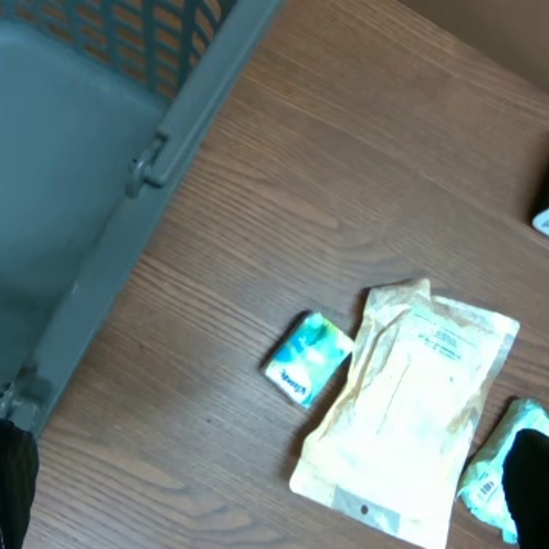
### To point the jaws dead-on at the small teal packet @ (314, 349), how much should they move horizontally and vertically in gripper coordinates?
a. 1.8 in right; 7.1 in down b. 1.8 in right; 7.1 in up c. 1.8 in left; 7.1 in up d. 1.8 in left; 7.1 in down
a.

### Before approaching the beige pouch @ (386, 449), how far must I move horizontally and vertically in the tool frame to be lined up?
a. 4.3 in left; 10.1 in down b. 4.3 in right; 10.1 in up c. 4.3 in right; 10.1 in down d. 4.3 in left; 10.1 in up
c.

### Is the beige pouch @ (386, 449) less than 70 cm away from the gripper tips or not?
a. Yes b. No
a.

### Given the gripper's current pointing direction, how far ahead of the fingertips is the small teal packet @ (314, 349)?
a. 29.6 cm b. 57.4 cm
a.

